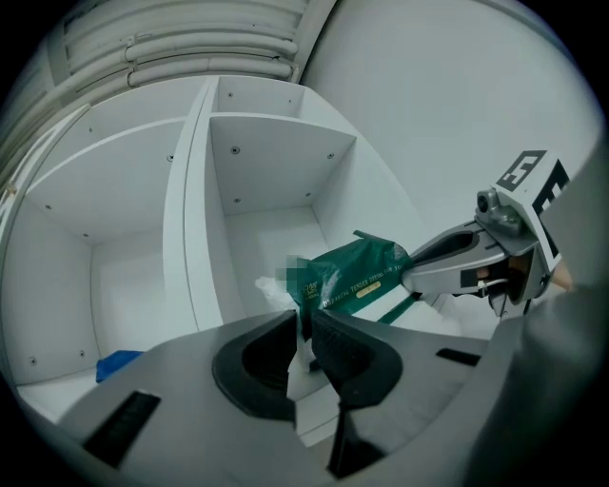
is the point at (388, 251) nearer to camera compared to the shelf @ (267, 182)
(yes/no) yes
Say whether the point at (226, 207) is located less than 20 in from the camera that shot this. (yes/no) yes
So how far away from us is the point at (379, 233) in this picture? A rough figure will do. Roughly 10 in from the viewpoint.
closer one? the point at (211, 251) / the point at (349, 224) The point at (211, 251) is nearer the lens.
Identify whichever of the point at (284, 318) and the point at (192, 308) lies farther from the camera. The more distant is the point at (284, 318).
